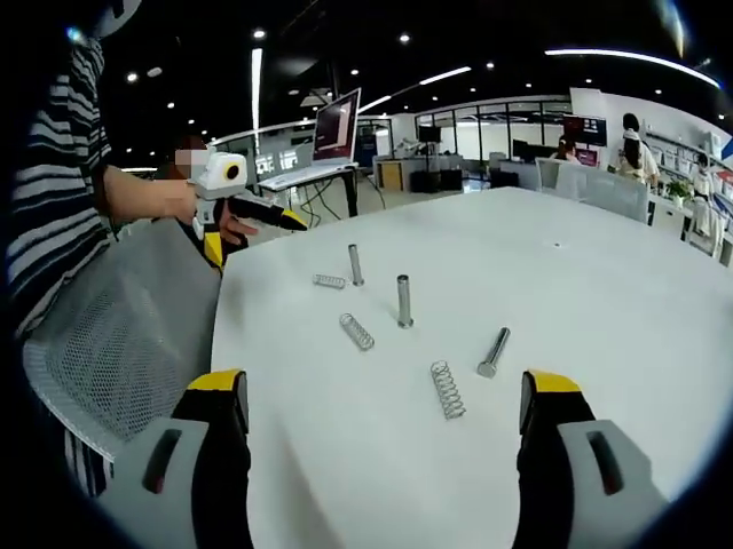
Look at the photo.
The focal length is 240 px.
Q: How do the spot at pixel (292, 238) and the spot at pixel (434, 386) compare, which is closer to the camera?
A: The spot at pixel (434, 386).
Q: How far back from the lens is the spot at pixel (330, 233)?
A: 57.3 centimeters.
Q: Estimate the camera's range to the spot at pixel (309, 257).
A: 45.3 centimeters.
